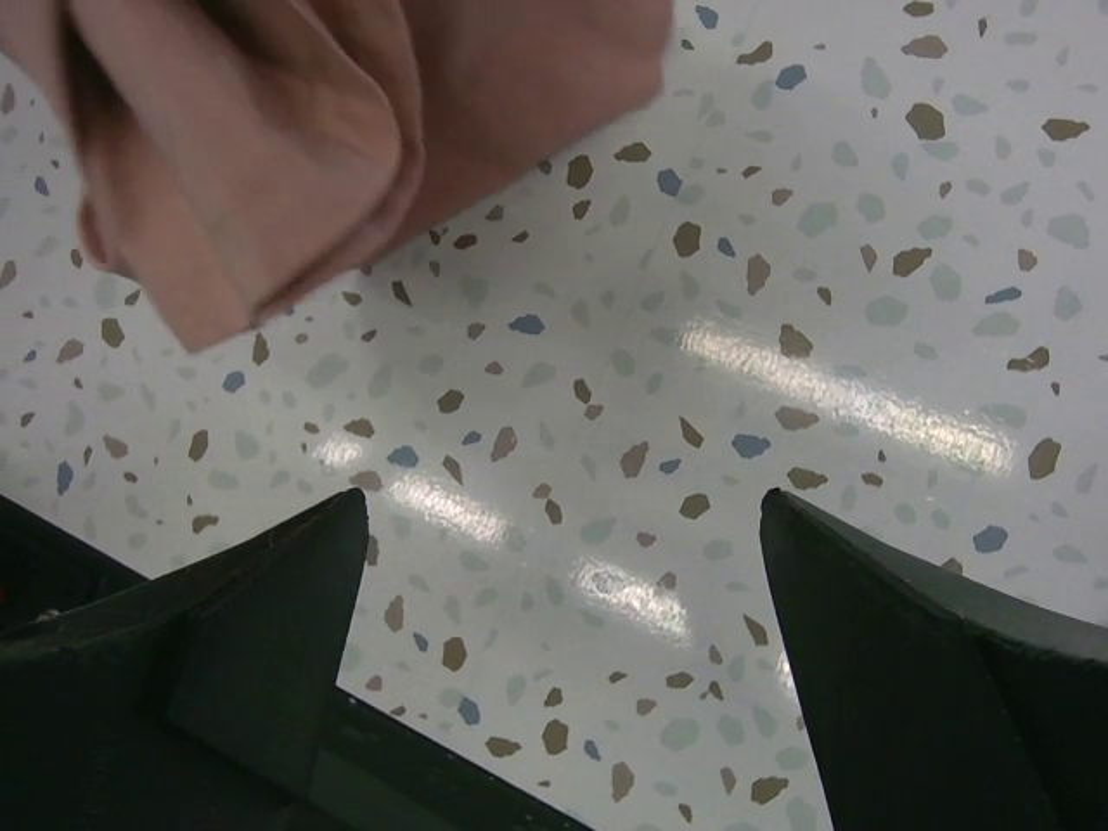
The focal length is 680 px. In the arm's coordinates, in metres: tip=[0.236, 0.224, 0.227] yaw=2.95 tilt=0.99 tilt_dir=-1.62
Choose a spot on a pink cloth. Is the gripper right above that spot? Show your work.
Pink cloth: pixel (468, 87)
Where the gripper would land: (653, 498)
Offset right in the picture ≈ -0.091 m
Offset up in the picture ≈ 0.218 m
Picture right, in the arm's axes = (cos(yaw), sin(yaw)) = (cos(2.95), sin(2.95)) = (-0.982, 0.190)
Picture up, in the arm's axes = (-sin(yaw), cos(yaw)) = (-0.190, -0.982)
Move = offset right · picture right + offset up · picture up = -0.091 · (-0.982, 0.190) + 0.218 · (-0.190, -0.982) = (0.048, -0.231) m
Goal = tip + move = (0.236, 0.224) + (0.048, -0.231) = (0.284, -0.007) m
Length of the move = √(0.048² + (-0.231)²) = 0.236 m
Lined up (within 0.02 m)? 0.236 ≥ 0.02, so no
